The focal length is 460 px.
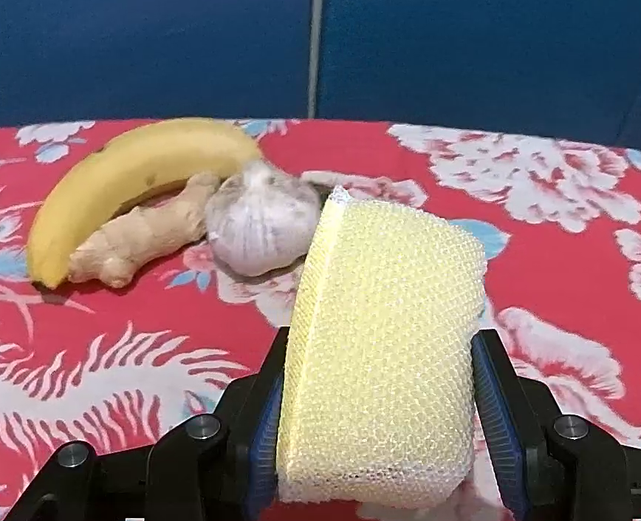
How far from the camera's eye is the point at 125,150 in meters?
0.22

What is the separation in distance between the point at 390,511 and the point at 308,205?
13.1cm

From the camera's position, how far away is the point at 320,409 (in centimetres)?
9.8

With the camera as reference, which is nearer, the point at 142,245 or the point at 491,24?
the point at 142,245

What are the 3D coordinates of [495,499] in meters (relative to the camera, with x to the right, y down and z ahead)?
(0.059, 0.088, 0.140)

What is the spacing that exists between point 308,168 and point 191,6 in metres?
0.23

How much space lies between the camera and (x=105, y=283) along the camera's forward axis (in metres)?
0.20

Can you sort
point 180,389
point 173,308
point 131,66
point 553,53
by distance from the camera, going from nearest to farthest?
point 180,389, point 173,308, point 131,66, point 553,53

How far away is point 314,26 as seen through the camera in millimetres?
397

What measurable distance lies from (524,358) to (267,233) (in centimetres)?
12.3

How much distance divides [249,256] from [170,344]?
0.05 metres

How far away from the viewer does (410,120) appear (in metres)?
0.49

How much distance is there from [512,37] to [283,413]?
1.576 ft

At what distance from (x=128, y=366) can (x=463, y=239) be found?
0.465ft

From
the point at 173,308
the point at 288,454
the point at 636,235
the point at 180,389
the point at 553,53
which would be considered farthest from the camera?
the point at 553,53

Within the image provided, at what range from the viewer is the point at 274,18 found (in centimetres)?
38.1

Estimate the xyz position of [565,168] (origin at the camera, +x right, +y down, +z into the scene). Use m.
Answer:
(0.168, -0.062, 0.278)

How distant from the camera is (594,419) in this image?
158mm

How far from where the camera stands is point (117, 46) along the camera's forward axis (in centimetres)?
36.9

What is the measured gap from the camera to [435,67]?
446mm

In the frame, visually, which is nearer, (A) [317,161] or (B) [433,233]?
(B) [433,233]

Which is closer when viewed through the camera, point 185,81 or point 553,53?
point 185,81

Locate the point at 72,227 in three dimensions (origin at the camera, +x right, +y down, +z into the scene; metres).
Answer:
(-0.119, -0.013, 0.194)
